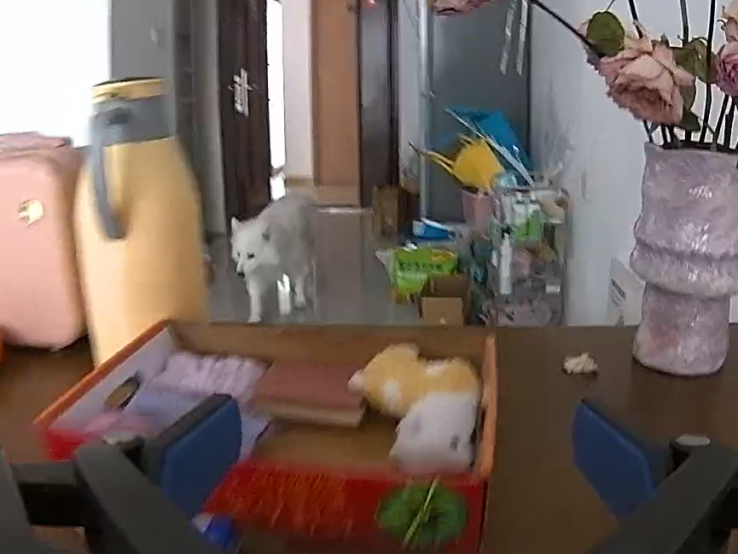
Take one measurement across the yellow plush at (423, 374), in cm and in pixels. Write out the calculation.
Actual span ≈ 10.2 cm
Edge pixels: (355, 390), (470, 364)
Span in the image = √((470 − 355)² + (390 − 364)²) = 118 px
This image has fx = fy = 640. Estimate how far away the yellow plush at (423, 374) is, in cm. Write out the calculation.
Distance from the camera = focal length × actual span ÷ span in the image = 640 × 10.2 ÷ 118 = 55.3 cm
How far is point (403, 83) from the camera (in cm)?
471.1
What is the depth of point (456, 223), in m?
3.26
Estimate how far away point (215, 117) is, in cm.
410.5
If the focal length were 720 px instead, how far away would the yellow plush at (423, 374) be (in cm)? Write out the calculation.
Distance from the camera = focal length × actual span ÷ span in the image = 720 × 10.2 ÷ 118 = 62.2 cm
